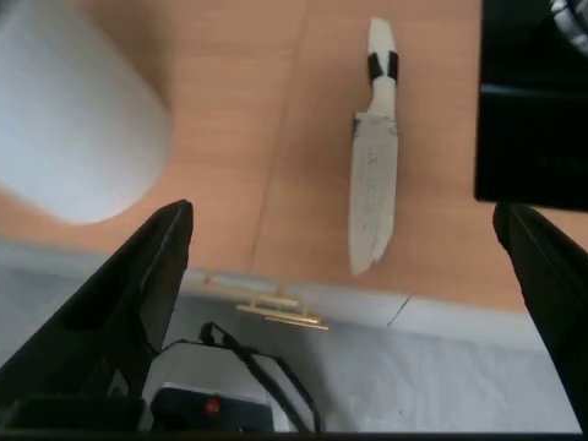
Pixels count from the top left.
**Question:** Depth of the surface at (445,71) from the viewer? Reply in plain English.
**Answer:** From the viewpoint of this photo, the surface at (445,71) is 41.2 centimeters away.

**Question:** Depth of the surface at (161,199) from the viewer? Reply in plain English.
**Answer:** From the viewpoint of this photo, the surface at (161,199) is 41.6 centimeters away.

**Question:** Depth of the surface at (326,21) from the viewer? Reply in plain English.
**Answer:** From the viewpoint of this photo, the surface at (326,21) is 45.9 centimeters away.

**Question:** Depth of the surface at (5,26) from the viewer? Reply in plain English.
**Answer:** From the viewpoint of this photo, the surface at (5,26) is 24.7 centimeters away.

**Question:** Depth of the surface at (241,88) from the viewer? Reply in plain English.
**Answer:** From the viewpoint of this photo, the surface at (241,88) is 44.6 centimeters away.

